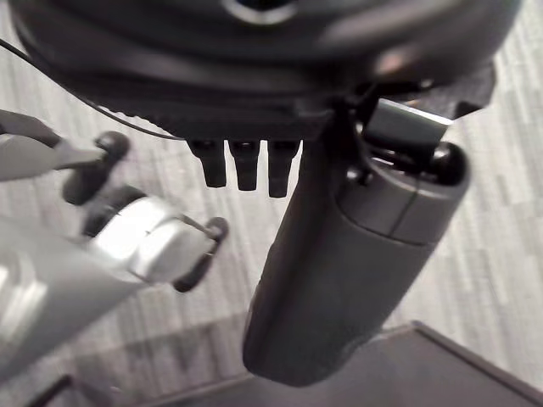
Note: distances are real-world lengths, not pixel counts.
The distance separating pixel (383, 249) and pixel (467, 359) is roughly 0.36 meters.
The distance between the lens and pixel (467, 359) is 0.30 meters.
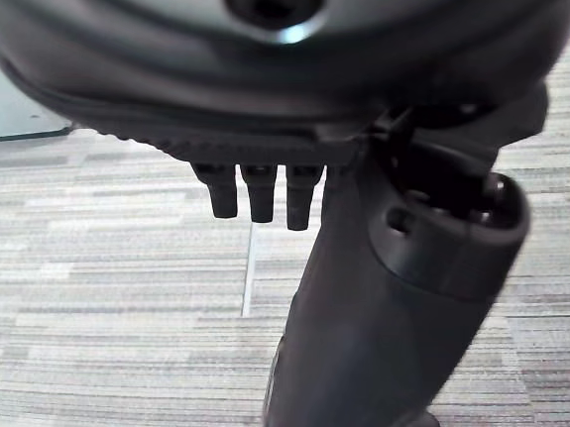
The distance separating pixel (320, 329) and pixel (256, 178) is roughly 0.06 meters.
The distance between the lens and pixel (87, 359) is 0.56 meters.
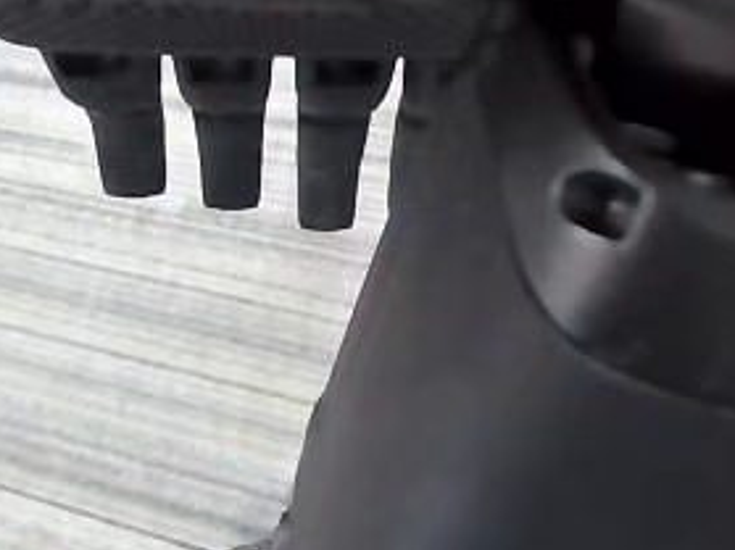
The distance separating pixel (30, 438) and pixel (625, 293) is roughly 0.65 meters.
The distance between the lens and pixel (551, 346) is 0.07 meters.
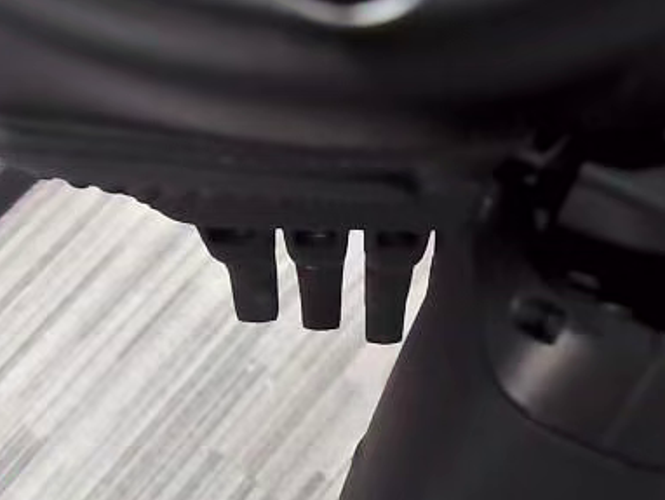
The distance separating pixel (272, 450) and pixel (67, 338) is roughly 0.30 meters.
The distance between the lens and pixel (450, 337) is 0.06 meters.
